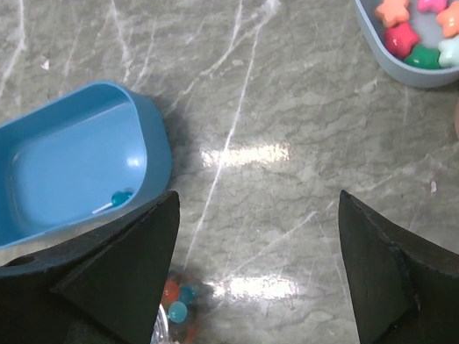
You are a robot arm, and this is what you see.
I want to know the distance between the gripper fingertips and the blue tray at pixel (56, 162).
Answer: From the fingertips, the distance to the blue tray at pixel (56, 162) comes to 25.8 centimetres.
